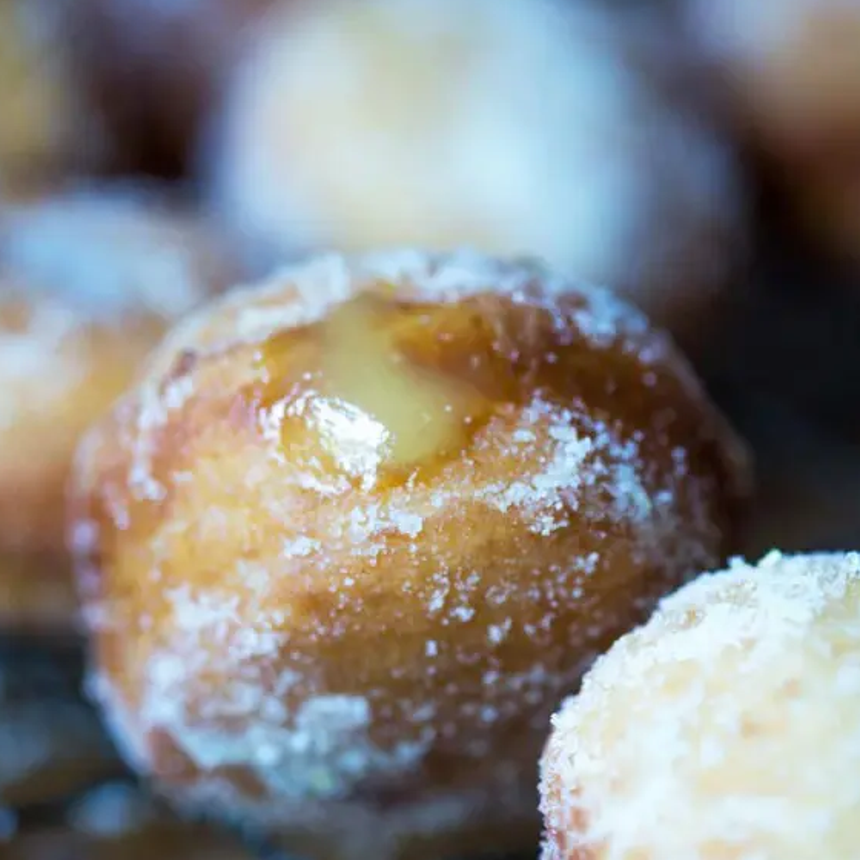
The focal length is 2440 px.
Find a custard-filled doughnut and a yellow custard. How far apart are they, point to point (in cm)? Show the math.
Custard-filled doughnut: at (387, 539), depth ≈ 22.7 cm
Yellow custard: at (377, 393), depth ≈ 22.7 cm
Offset in the image plane ≈ 1.4 cm
Depth offset = 22.7 - 22.7 = 0.0 cm
Straight-line distance = √(offset in the image plane² + depth offset²) = √(1.4² + 0.0²) = 1.4 cm
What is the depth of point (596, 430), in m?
0.232
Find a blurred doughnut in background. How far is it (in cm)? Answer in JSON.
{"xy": [484, 126], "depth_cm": 33.0}
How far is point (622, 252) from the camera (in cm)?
32.5
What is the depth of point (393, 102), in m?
0.336
